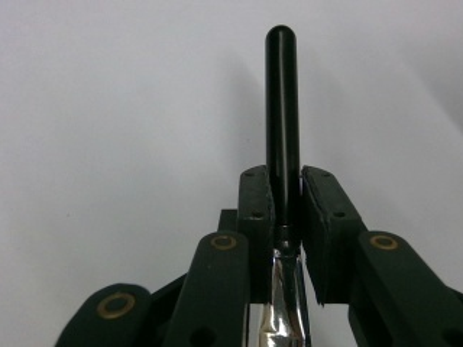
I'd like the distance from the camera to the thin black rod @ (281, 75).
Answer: ~9.2 cm.
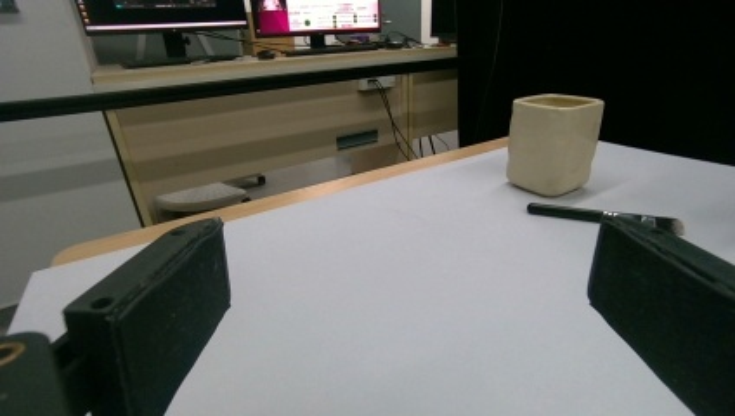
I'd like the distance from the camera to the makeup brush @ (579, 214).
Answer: ~39.6 cm.
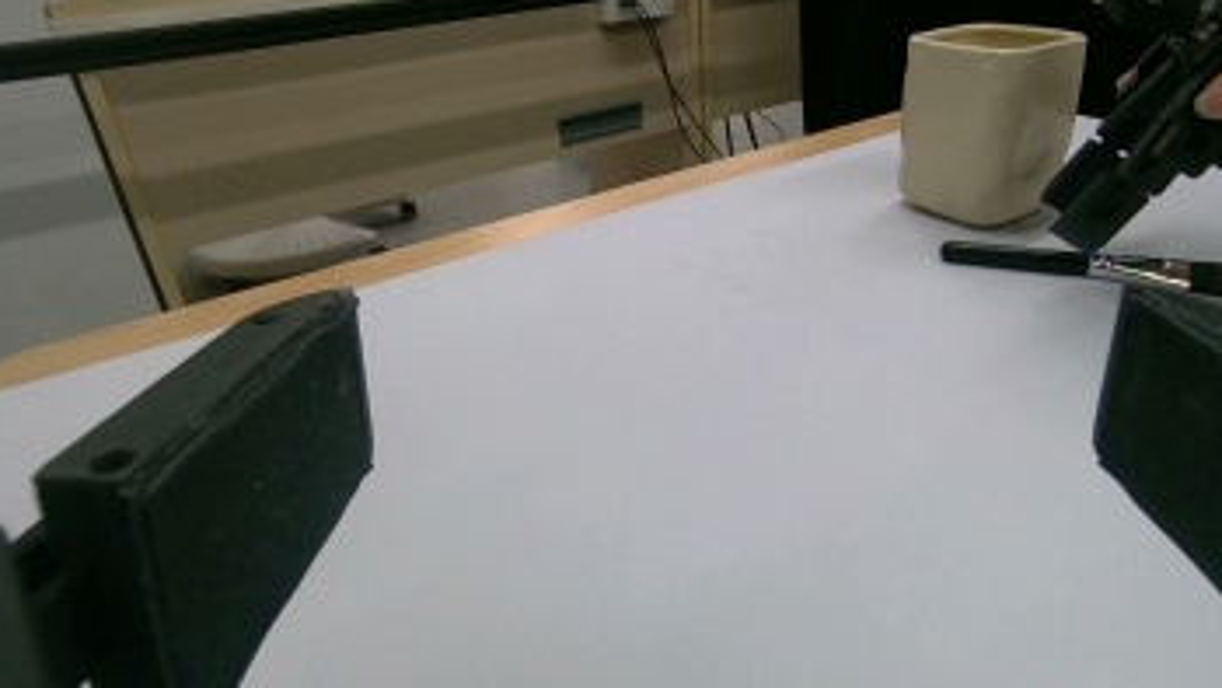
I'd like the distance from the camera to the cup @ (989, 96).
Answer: ~42.2 cm.
